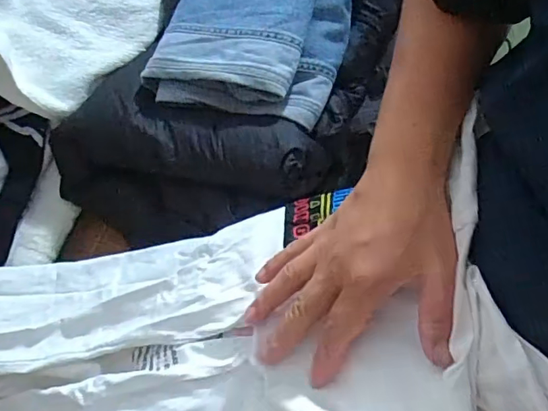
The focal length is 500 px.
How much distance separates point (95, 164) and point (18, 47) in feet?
0.506

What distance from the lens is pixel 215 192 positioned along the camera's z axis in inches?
19.33

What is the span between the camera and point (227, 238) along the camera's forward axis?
1.467ft

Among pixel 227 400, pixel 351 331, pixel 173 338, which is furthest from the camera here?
pixel 173 338

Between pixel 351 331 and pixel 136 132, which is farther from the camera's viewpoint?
pixel 136 132

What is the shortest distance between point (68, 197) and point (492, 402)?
0.464m

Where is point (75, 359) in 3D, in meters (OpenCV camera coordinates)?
(-0.174, 0.133, 0.472)

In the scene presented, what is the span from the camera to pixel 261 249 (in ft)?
1.388

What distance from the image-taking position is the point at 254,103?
1.639 feet

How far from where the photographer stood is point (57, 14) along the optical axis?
56.2cm

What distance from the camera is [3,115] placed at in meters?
0.558

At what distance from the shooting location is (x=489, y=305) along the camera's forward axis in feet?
0.993

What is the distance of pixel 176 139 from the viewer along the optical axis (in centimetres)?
49.5

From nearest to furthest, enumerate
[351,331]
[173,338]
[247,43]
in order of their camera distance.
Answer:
[351,331] < [173,338] < [247,43]

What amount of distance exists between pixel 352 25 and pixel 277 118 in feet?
0.475

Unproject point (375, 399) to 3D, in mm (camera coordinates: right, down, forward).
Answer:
(62, 116, 321)

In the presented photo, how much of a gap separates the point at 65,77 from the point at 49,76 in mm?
16

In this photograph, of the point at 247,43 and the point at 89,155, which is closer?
the point at 247,43

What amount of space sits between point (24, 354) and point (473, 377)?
1.289 ft

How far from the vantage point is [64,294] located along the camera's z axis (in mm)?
510

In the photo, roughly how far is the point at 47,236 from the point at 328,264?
352mm

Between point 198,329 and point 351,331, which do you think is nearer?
point 351,331

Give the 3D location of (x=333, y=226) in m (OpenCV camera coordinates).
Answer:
(0.041, 0.013, 0.349)
